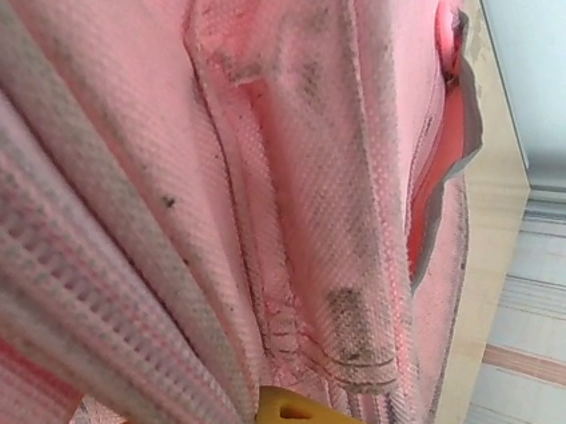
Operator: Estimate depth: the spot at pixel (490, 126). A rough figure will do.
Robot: 0.59 meters
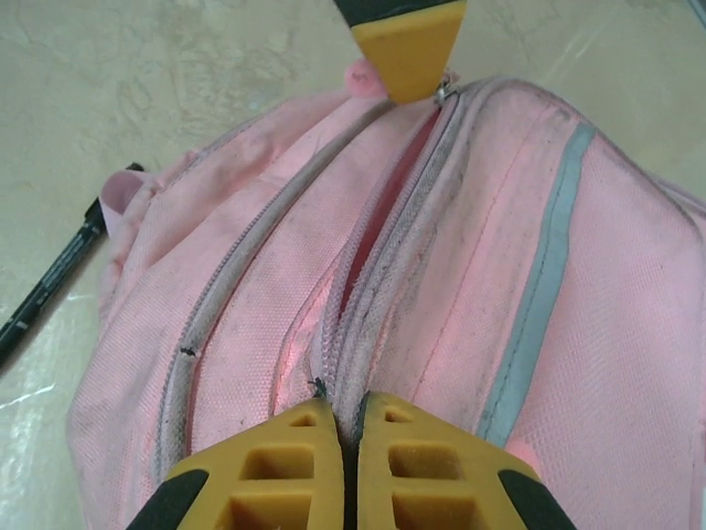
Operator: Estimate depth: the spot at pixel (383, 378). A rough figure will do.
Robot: 0.10 meters
